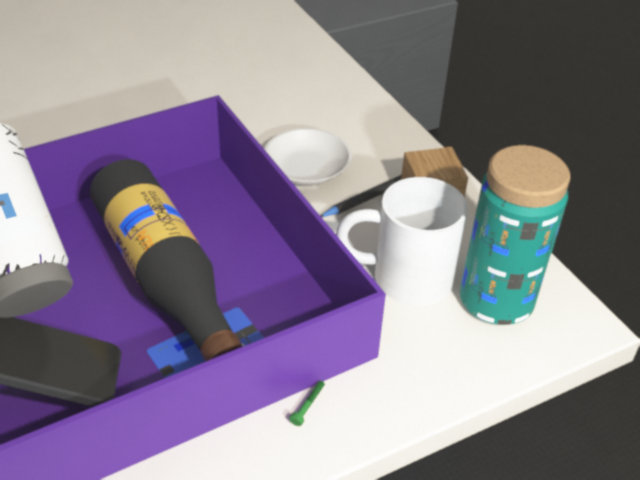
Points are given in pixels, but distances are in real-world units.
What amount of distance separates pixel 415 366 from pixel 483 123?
1.725m

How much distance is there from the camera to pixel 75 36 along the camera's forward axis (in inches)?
40.86

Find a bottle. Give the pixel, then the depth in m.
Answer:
[162,253], 0.676 m

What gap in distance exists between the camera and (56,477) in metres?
0.569

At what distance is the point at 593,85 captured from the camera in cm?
246.7

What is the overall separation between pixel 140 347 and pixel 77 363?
0.075 metres

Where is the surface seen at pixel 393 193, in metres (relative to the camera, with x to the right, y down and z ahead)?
(0.062, -0.039, 0.714)

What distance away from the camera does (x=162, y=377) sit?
65.9 cm

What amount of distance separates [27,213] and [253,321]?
201mm

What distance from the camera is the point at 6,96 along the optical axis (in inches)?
36.96

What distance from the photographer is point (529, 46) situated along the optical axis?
2620 mm

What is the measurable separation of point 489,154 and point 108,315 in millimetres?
1651

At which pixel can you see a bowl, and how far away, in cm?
(309, 155), 87.0 cm

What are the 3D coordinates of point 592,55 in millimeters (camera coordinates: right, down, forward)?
(836, -566, 2591)

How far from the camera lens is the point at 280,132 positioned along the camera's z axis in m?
0.905

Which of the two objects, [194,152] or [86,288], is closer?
[86,288]

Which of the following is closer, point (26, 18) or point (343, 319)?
point (343, 319)

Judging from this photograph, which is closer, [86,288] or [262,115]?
[86,288]

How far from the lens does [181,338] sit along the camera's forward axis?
0.687 meters
